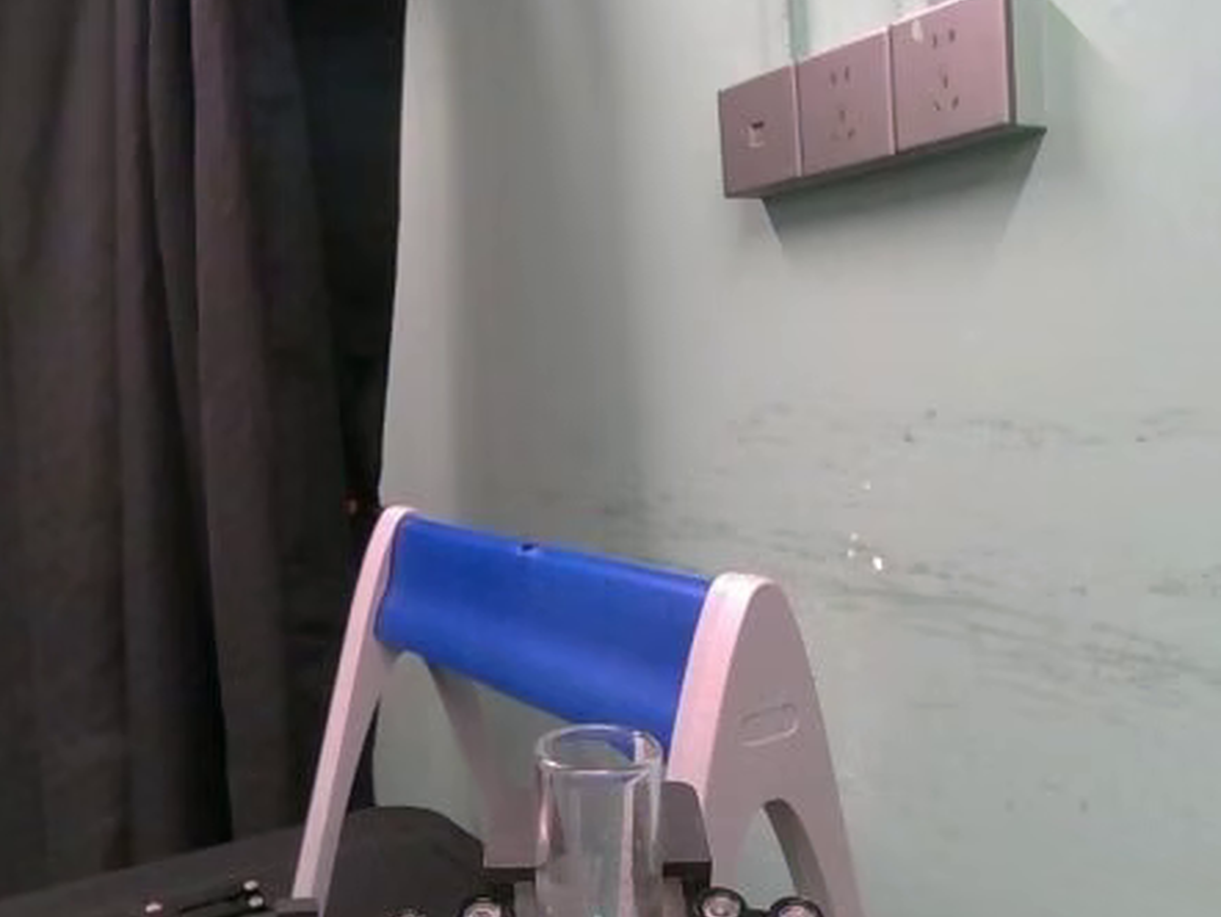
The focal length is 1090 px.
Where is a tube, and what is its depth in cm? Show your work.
Position in the image: (617, 874)
Opposite edges: (537, 883), (661, 881)
Apparent size = √((661 - 537)² + (883 - 881)²) = 124 px
True size ≈ 1.7 cm
Depth = focal length · true size / apparent size = 1090 · 1.7 / 124 = 14.9 cm
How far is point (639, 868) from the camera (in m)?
0.15
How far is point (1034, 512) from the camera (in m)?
0.70
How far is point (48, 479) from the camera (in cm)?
115.9
